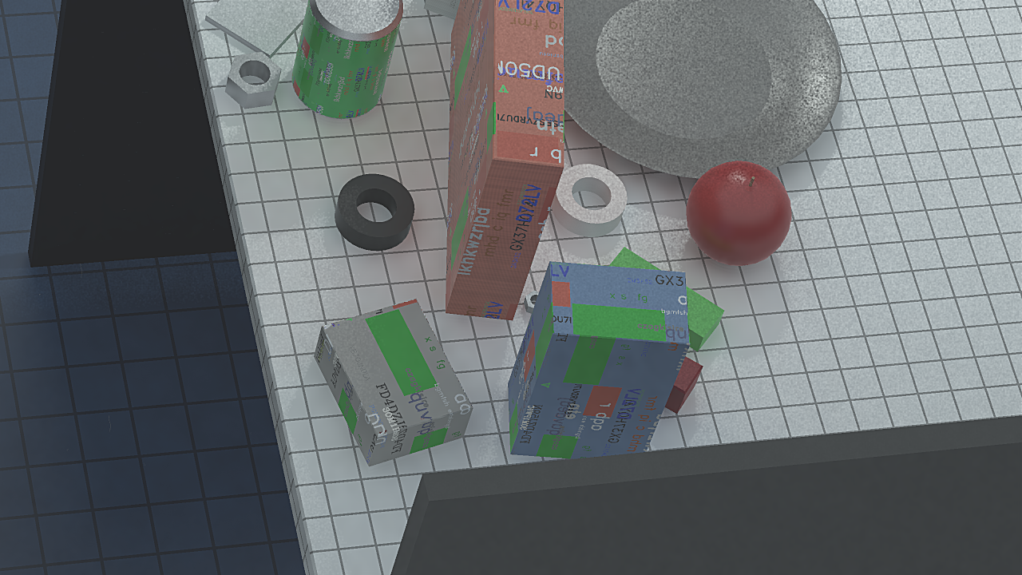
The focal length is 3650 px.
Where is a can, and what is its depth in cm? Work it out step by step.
Location: (345, 55)
Endpoints: (299, 44), (388, 64)
Apparent span = sqrt((388 - 299)^2 + (64 - 44)^2) = 91 px
Actual span ≈ 7.2 cm
Distance from the camera = focal length * actual span / apparent span = 3650 * 7.2 / 91 = 288.8 cm
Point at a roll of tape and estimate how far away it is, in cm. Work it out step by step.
Location: (369, 229)
Endpoints: (337, 201), (411, 223)
Apparent span = sqrt((411 - 337)^2 + (223 - 201)^2) = 77 px
Actual span ≈ 6.0 cm
Distance from the camera = focal length * actual span / apparent span = 3650 * 6.0 / 77 = 284.4 cm
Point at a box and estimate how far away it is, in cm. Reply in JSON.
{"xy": [501, 148], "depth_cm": 265.5}
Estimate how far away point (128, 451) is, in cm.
374.8
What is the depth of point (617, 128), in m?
2.932
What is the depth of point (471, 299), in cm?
279.8
